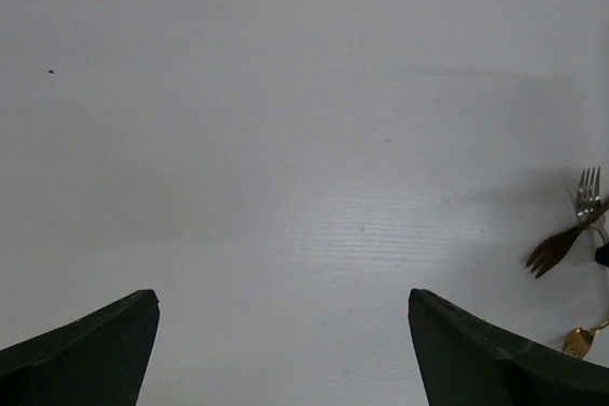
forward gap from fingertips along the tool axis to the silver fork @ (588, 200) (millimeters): 220
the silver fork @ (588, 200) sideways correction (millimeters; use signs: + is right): +297
